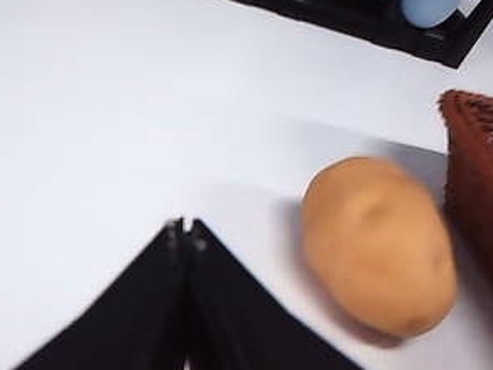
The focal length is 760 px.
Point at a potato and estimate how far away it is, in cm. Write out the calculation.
Position in the image: (377, 240)
Endpoints: (340, 163), (416, 333)
Apparent size = √((416 - 340)² + (333 - 163)²) = 186 px
Physical size ≈ 8.3 cm
Depth = focal length × physical size / apparent size = 760 × 8.3 / 186 = 33.9 cm
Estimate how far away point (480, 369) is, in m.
0.367
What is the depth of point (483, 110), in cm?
47.5
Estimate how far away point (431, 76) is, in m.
0.666
